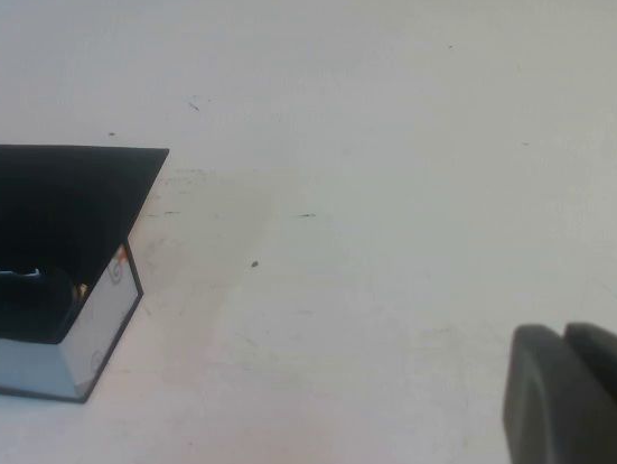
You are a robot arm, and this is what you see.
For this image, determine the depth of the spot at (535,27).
0.541 meters, roughly.
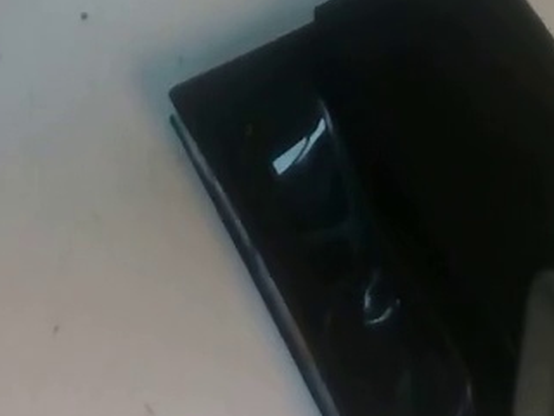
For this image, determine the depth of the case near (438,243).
0.361 meters, roughly.
